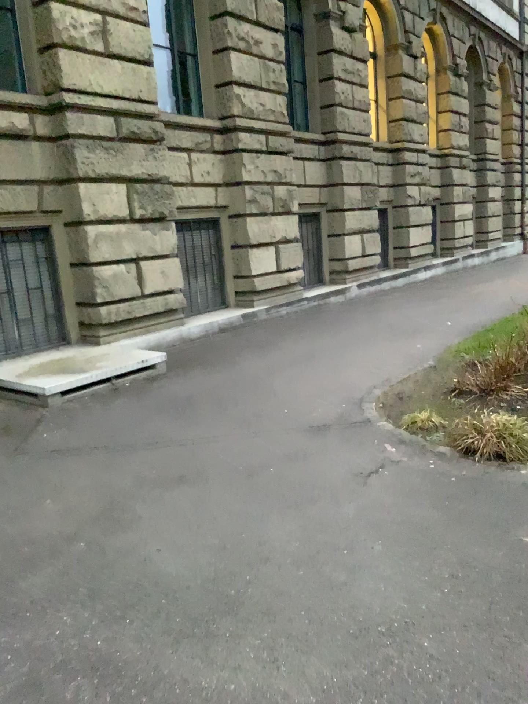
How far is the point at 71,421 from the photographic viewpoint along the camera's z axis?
4797mm

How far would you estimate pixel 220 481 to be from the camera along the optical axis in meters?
3.64

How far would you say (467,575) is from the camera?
8.30 feet

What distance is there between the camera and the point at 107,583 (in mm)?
2648

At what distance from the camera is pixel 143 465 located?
3979 millimetres

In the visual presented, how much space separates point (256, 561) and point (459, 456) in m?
1.71

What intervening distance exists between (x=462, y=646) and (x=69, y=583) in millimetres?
1698

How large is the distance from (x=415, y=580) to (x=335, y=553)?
401mm

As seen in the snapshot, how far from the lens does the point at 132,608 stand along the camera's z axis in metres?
2.46

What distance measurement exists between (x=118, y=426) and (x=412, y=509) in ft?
8.15

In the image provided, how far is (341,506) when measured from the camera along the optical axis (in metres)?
3.23

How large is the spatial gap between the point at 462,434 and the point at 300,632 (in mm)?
2174

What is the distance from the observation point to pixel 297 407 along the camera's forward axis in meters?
4.88

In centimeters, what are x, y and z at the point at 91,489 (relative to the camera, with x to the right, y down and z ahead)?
(-107, 91, 365)

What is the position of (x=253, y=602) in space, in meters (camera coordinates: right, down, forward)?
(-0.04, 1.08, 2.45)

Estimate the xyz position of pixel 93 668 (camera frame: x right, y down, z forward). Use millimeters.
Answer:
(-615, 1178, 2127)

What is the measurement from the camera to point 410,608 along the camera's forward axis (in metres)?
2.34
